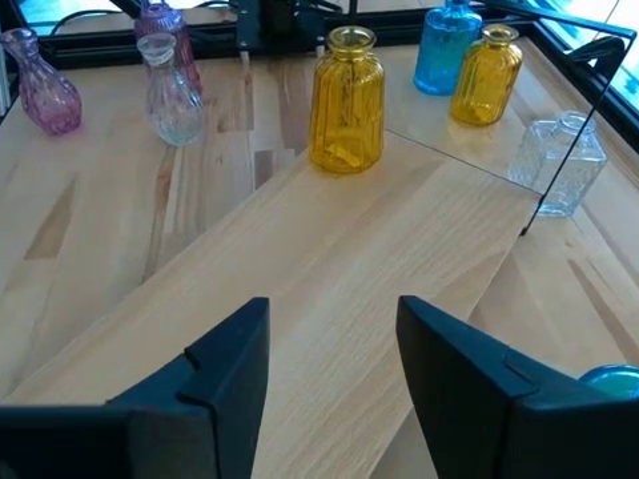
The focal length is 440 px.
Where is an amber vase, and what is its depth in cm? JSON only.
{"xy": [348, 100], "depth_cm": 33.6}
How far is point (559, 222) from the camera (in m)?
0.400
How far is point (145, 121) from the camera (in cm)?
52.8
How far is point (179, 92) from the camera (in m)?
0.452
